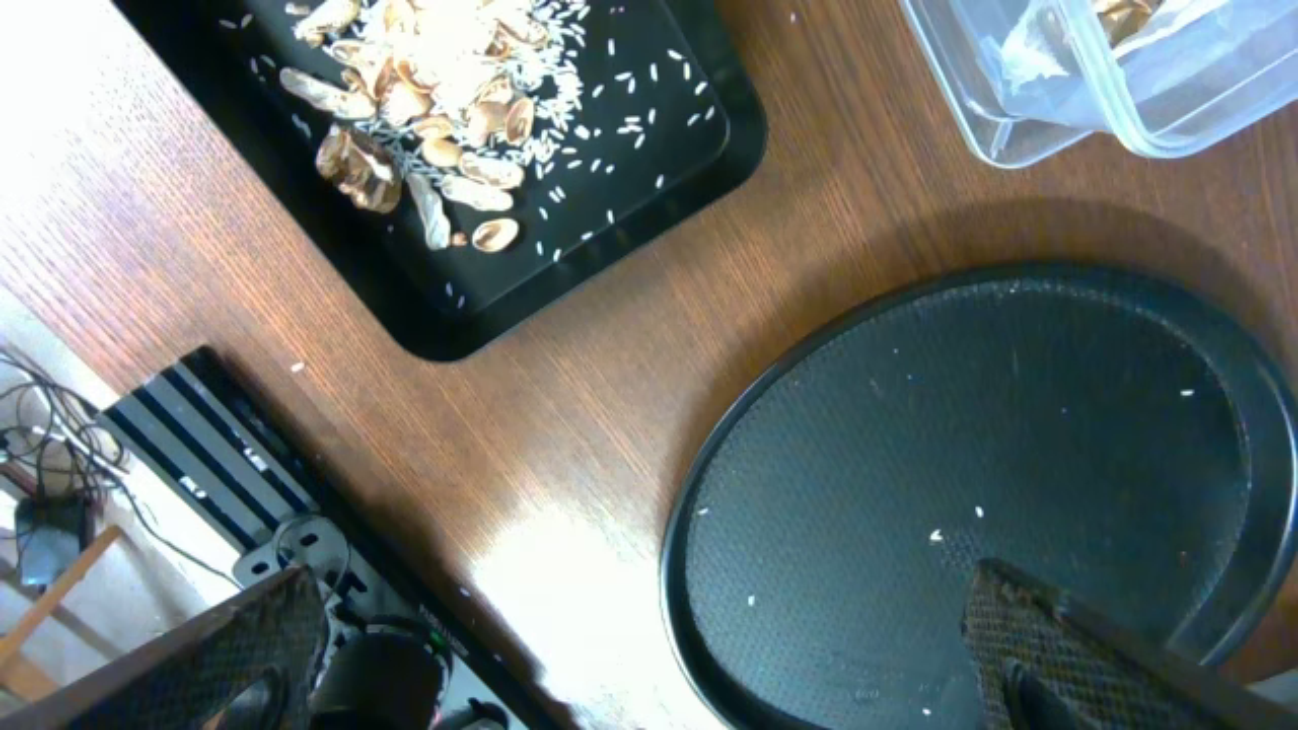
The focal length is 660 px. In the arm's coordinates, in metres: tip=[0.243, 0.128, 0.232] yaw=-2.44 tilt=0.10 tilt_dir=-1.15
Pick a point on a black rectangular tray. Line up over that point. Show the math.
Black rectangular tray: at (449, 297)
Going straight down, the gripper lands at: (639, 257)
Gap right in the image: about -0.095 m
Gap up in the image: about -0.019 m
Image right, in the arm's axes = (cos(yaw), sin(yaw)) = (cos(-2.44), sin(-2.44)) = (-0.764, -0.645)
Image up, in the arm's axes = (-sin(yaw), cos(yaw)) = (0.645, -0.764)
Move = gap right * image right + gap up * image up = -0.095 * (-0.764, -0.645) + (-0.019) * (0.645, -0.764) = (0.060, 0.076) m
Target = tip + move = (0.243, 0.128) + (0.060, 0.076) = (0.303, 0.204) m
Length of the move = sqrt(0.060^2 + 0.076^2) = 0.097 m
Lined up before the move (within 0.02 m)? 0.097 >= 0.02, so no
